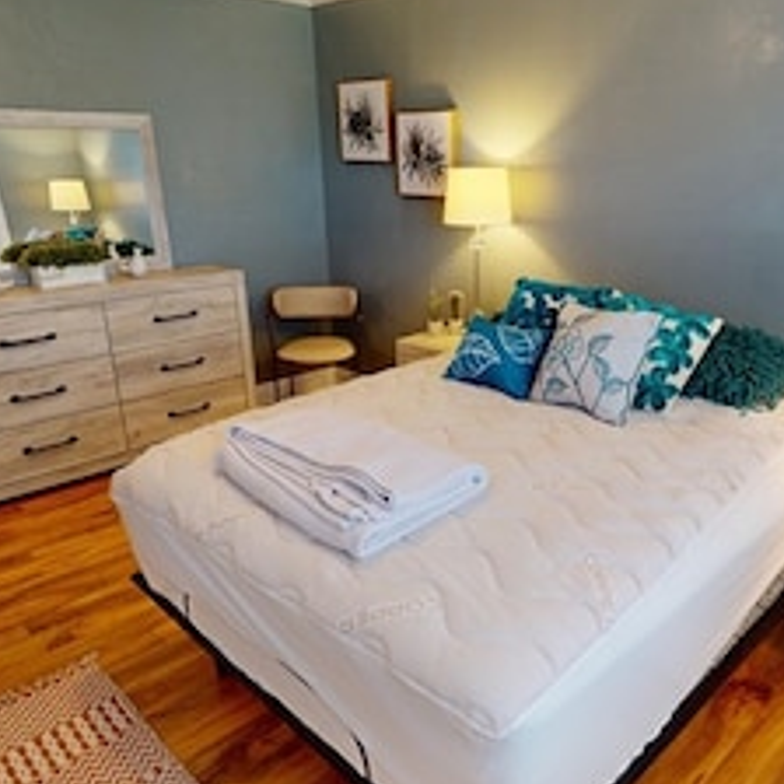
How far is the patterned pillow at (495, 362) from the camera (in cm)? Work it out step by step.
Edges: (457, 343), (539, 367)
Actual size: about 28.8 cm
Size in pixels = sqrt((539 - 457)^2 + (367 - 343)^2) = 85 px
Focal length: about 720 px
Distance = focal length * actual size / size in pixels = 720 * 28.8 / 85 = 244.0 cm
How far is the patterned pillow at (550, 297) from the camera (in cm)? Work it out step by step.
Edges: (509, 294), (607, 306)
Actual size: about 34.9 cm
Size in pixels = sqrt((607 - 509)^2 + (306 - 294)^2) = 99 px
Distance = focal length * actual size / size in pixels = 720 * 34.9 / 99 = 253.8 cm
